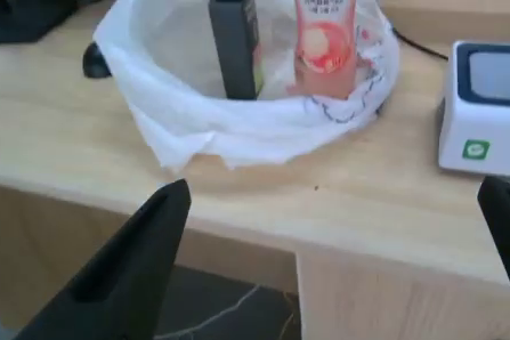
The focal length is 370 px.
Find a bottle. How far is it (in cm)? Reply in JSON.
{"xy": [325, 62], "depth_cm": 36.3}
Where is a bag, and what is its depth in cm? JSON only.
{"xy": [155, 40], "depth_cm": 36.5}
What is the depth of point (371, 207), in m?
0.298
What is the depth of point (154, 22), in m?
0.360
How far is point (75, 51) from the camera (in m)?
0.505
